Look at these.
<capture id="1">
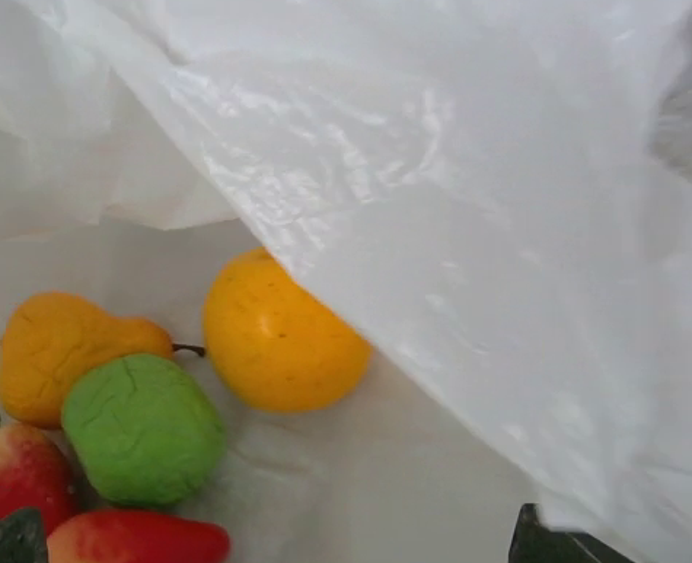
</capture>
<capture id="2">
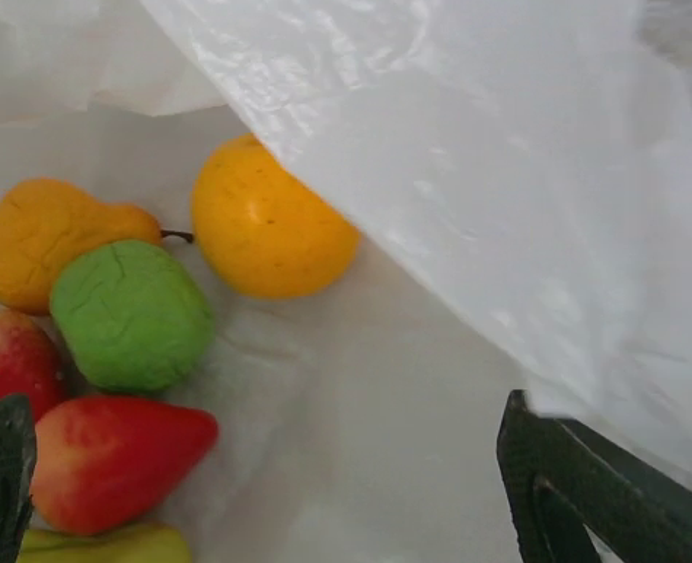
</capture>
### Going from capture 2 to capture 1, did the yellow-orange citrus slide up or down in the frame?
down

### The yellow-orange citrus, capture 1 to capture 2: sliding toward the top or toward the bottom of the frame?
toward the top

